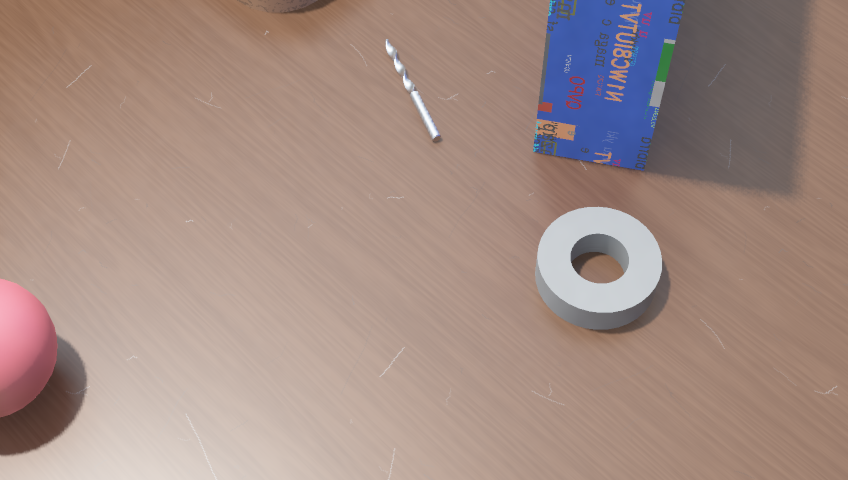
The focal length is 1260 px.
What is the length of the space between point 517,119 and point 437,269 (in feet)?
0.38

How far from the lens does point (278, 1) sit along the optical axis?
80.0cm

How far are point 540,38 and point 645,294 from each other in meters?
0.20

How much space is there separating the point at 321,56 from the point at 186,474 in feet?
0.93

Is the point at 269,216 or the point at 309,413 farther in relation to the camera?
the point at 269,216

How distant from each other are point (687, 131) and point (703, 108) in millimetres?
21

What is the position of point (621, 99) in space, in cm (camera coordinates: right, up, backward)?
(10.8, 7.7, -69.0)

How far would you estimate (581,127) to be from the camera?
71.8 centimetres

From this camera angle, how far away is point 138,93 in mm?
774

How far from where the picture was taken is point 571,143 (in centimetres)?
73.2

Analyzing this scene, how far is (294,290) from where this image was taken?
0.70 m

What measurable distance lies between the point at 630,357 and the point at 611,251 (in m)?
0.06

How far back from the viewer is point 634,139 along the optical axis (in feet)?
2.35

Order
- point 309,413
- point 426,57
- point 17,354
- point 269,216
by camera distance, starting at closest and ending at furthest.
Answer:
point 17,354
point 309,413
point 269,216
point 426,57

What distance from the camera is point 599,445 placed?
64.8 centimetres

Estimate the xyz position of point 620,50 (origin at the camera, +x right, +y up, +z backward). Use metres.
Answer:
(0.103, 0.099, -0.657)

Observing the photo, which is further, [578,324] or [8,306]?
[578,324]

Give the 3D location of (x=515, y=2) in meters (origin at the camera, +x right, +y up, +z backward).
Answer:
(0.059, 0.153, -0.812)

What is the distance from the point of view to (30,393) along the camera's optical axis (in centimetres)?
62.9

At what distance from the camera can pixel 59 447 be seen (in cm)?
64.9

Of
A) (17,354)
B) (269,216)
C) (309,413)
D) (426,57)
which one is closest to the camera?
(17,354)

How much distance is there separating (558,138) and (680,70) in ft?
0.35

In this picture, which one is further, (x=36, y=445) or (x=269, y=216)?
(x=269, y=216)
